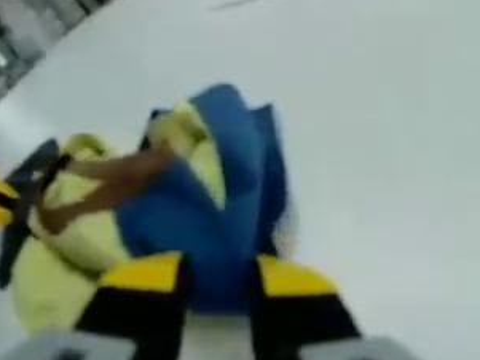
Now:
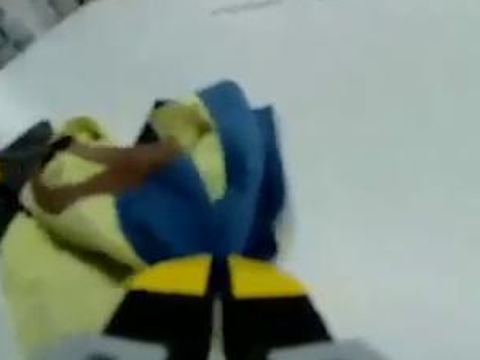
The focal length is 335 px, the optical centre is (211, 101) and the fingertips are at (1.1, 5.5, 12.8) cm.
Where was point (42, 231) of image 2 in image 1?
[52, 253]
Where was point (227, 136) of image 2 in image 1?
[222, 141]
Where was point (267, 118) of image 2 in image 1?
[266, 117]
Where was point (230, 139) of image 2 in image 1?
[226, 144]
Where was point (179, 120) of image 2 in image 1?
[173, 129]
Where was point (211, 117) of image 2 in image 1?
[205, 123]
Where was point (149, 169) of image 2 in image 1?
[146, 181]
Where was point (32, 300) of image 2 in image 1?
[44, 321]
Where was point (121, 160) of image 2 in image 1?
[117, 174]
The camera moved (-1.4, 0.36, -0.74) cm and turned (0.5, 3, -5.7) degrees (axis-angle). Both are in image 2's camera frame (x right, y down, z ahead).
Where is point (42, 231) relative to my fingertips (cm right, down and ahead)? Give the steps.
In image 1: (52, 253)
Lens distortion: large, but it mostly cancels out here
Corrected for the turn = (52, 253) rotated by (-0.5, -3, 5.7) degrees = (14, 243)
Disparity in x = 14 - 42 = -28 px
Pixels from centre = 14 - 211 = -197 px
Depth = (focal length * move right - pixels from centre * move ahead) / disparity = (335 * (-1.4) - (-197) * (-0.74)) / (-28) = (-469 - 145.78) / (-28) = -614.78 / (-28) = 22.0 cm
Right of the camera ≈ -13.0 cm
Down from the camera ≈ 10.0 cm
From the fingertips = (right, down, depth) - fingertips = (-13.0, 10.0, 22.0) - (1.1, 5.5, 12.8) = (-14.1, 4.5, 9.2) cm
Between the fingers? no
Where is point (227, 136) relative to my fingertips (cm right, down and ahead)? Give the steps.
In image 1: (222, 141)
Lens distortion: small
Corrected for the turn = (222, 141) rotated by (-0.5, -3, 5.7) degrees = (200, 144)
Disparity in x = 200 - 227 = -27 px
Pixels from centre = 200 - 211 = -11 px
Depth = (focal length * move right - pixels from centre * move ahead) / disparity = (335 * (-1.4) - (-11) * (-0.74)) / (-27) = (-469 - 8.14) / (-27) = -477.14 / (-27) = 17.7 cm
Right of the camera = (x - centre x) * depth / focal length = (227 - 211) * 17.7 / 335 = 0.8 cm
Down from the camera = (y - centre y) * depth / focal length = (136 - 101) * 17.7 / 335 = 1.8 cm
From the fingertips = (right, down, depth) - fingertips = (0.8, 1.8, 17.7) - (1.1, 5.5, 12.8) = (-0.3, -3.7, 4.9) cm
Between the fingers? no
